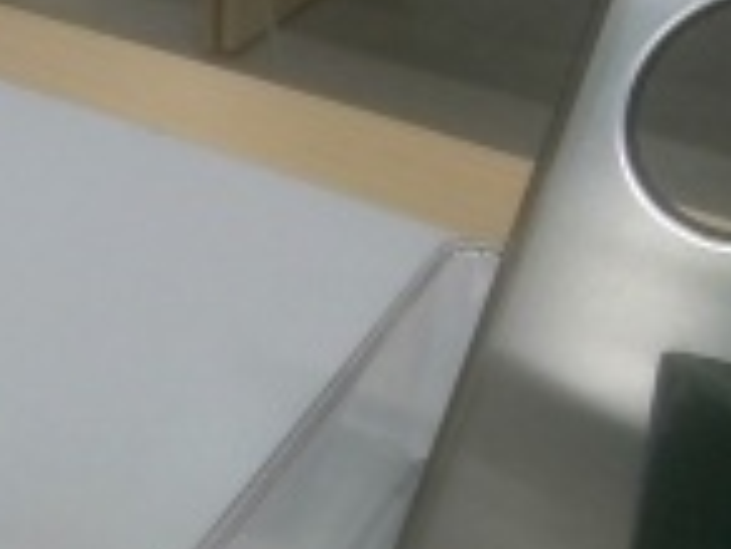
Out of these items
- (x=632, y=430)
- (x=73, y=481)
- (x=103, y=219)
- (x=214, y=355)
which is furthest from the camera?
(x=103, y=219)

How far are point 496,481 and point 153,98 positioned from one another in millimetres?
301

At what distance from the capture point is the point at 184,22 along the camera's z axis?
2.031 m

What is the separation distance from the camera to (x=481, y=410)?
264mm

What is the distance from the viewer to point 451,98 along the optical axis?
1906 mm

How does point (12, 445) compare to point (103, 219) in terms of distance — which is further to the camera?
point (103, 219)

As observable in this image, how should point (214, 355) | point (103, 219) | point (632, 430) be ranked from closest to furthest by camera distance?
point (632, 430)
point (214, 355)
point (103, 219)

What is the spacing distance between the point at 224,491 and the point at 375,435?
0.048 metres

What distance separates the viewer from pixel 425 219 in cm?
44.8

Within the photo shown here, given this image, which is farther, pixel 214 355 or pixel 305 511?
pixel 214 355

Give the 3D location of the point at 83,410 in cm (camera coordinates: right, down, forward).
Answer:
(-8.4, 4.1, 31.7)

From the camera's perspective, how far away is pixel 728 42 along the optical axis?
2186mm

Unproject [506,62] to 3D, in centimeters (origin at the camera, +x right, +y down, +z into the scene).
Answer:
(23.6, -37.0, 203.6)

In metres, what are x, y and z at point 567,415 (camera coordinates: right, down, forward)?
(0.044, 0.032, 0.260)

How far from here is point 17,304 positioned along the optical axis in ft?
1.147

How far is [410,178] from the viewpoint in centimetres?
47.0

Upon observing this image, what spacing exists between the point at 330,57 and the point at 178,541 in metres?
1.754

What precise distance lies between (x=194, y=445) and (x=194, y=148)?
16.0 centimetres

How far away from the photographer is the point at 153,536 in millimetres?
284

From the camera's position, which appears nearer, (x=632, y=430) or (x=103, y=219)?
(x=632, y=430)

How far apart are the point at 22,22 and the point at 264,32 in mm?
1479

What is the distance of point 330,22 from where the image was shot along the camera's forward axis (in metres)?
2.085
